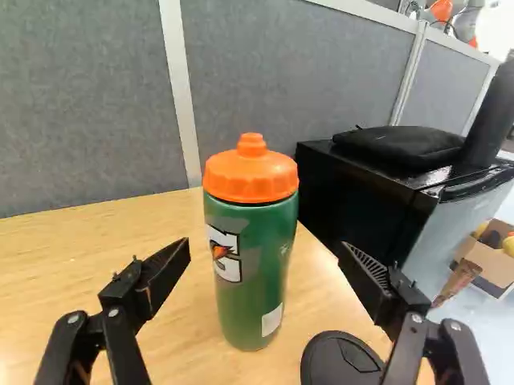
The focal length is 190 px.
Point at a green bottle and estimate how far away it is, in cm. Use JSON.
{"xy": [250, 180], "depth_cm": 11.0}
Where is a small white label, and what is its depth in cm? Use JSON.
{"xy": [271, 320], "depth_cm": 18.1}
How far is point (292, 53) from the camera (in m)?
0.52
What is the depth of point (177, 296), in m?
0.26
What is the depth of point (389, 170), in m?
0.43
